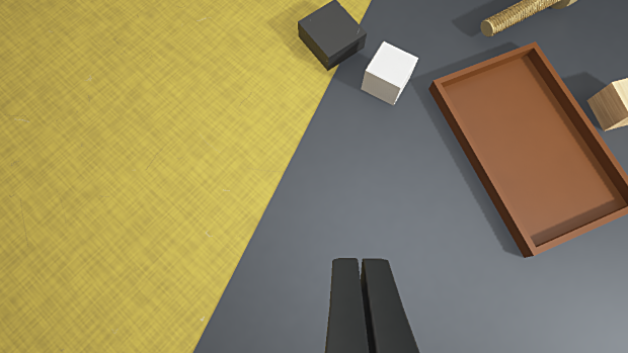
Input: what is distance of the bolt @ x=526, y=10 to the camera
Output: approx. 0.36 metres
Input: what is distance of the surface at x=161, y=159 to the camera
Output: approx. 0.33 metres
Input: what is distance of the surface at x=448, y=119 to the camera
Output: approx. 0.34 metres
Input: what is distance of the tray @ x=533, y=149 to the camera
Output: approx. 0.33 metres
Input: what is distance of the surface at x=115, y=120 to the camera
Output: approx. 0.34 metres
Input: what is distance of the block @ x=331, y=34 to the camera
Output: approx. 0.35 metres
